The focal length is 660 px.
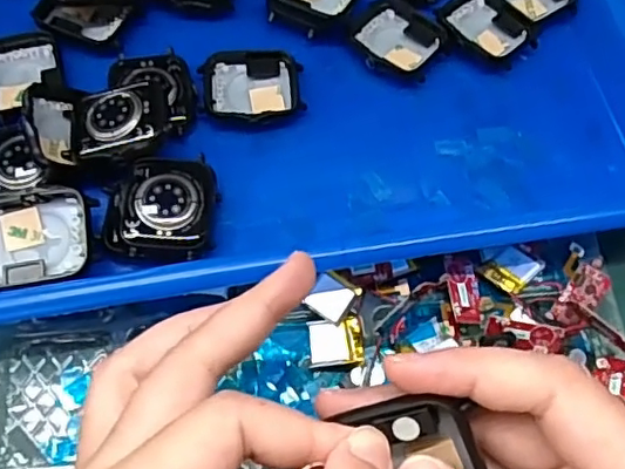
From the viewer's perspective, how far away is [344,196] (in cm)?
28.9

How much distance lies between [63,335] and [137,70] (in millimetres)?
121

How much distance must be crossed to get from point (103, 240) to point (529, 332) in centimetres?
17.3

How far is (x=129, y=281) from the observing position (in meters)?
0.26

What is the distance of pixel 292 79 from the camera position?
0.30m

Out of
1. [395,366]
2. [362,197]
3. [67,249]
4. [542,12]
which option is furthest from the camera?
[542,12]

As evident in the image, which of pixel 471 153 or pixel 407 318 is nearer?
pixel 407 318

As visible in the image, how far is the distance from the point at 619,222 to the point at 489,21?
12.1cm

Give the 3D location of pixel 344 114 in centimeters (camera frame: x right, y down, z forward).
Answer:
(1.5, -5.6, 30.4)

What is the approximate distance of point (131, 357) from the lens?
19.7 cm

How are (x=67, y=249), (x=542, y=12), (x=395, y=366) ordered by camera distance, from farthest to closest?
1. (x=542, y=12)
2. (x=67, y=249)
3. (x=395, y=366)

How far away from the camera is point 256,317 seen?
0.19 metres

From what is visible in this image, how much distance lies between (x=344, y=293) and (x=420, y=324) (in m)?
0.04

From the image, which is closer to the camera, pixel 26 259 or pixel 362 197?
pixel 26 259

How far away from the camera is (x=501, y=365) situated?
16.7 centimetres

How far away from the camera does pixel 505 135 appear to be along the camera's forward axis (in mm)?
308

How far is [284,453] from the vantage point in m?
0.16

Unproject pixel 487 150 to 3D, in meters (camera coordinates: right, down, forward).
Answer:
(0.081, -0.039, 0.305)

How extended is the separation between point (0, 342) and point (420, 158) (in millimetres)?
191

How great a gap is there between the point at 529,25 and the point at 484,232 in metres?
0.12

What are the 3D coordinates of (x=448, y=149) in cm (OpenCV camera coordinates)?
(6.2, -3.9, 30.3)

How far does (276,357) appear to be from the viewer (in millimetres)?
267

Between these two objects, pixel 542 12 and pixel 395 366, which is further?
pixel 542 12
